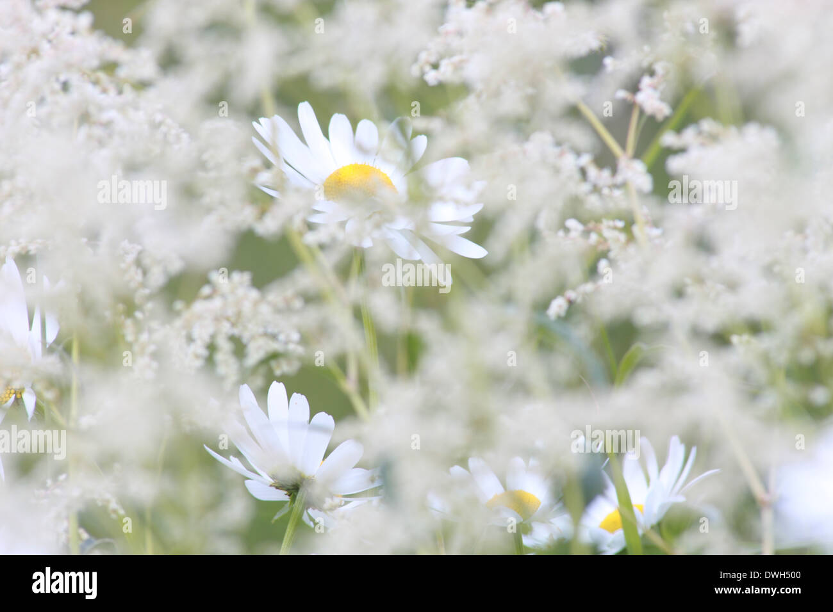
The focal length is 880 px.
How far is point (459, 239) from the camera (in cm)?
17.8
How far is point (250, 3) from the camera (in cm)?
18.2
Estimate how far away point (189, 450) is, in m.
0.173
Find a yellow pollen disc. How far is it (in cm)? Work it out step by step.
Pixel: (355, 182)
Endpoints: (324, 185), (390, 179)
Span in the image = sqrt((390 - 324)^2 + (185 - 179)^2) = 66 px
Physical span ≈ 1.3 cm
Distance = focal length * physical span / span in the image = 880 * 1.3 / 66 = 17.3 cm
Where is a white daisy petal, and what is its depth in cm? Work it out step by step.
Pixel: (315, 136)
Endpoints: (300, 102), (330, 172)
Span in the image = sqrt((330 - 300)^2 + (172 - 102)^2) = 76 px
Physical span ≈ 1.5 cm
Distance = focal length * physical span / span in the image = 880 * 1.5 / 76 = 17.4 cm
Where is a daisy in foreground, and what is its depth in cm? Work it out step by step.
Pixel: (374, 182)
Endpoints: (252, 124), (486, 252)
Span in the image = sqrt((486 - 252)^2 + (252 - 124)^2) = 267 px
Physical span ≈ 5.2 cm
Distance = focal length * physical span / span in the image = 880 * 5.2 / 267 = 17.1 cm
